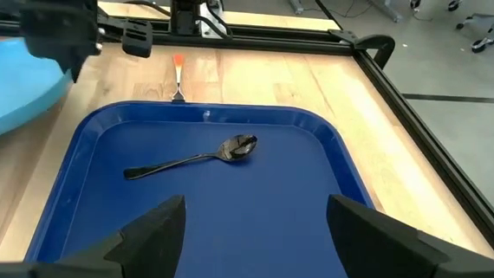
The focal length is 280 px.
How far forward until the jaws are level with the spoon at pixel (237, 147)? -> around 0.257 m
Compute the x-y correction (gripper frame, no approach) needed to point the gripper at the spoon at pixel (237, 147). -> 0.002 m to the right, 0.063 m down
